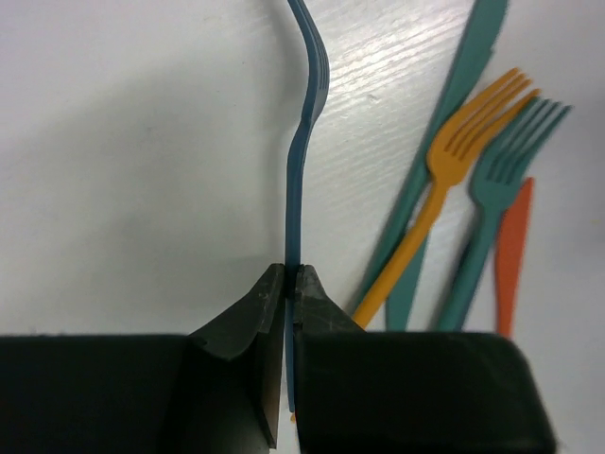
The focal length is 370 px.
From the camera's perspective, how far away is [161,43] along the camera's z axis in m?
0.13

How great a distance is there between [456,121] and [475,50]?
0.090 feet

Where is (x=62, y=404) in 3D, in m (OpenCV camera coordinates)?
(-0.020, 0.014, 0.030)

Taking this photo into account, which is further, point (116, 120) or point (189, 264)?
point (189, 264)

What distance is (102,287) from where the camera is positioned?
0.16 metres

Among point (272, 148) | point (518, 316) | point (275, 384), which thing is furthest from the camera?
point (518, 316)

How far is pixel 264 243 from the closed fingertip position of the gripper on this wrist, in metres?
0.02

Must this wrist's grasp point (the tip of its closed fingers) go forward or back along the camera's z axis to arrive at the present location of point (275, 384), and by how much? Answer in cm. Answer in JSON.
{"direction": "back", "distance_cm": 2.7}

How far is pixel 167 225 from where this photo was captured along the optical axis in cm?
15.1

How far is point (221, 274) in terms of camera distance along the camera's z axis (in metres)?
0.16

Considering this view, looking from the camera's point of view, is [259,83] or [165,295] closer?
[259,83]

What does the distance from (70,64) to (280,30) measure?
7.6 cm

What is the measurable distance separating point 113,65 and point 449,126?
0.418ft

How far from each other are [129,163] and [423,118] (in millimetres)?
117

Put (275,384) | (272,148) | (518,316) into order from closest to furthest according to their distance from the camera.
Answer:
(275,384) → (272,148) → (518,316)

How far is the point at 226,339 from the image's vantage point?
0.07 metres

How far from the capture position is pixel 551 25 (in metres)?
0.14

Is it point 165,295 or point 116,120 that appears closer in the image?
point 116,120

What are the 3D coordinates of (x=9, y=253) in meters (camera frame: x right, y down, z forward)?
(-0.120, 0.009, 0.148)

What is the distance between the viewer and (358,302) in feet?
0.56

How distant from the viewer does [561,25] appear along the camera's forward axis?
0.14 meters

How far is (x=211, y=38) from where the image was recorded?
0.13 metres

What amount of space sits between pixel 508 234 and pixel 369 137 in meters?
0.08

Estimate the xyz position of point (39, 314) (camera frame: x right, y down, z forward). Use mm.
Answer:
(-115, 36, 157)

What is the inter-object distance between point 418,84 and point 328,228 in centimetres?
6.7

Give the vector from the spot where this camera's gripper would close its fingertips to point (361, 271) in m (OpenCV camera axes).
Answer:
(0.031, 0.001, 0.017)

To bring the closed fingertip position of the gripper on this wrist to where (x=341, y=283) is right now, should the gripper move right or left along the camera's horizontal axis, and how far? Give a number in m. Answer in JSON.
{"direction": "right", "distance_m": 0.022}
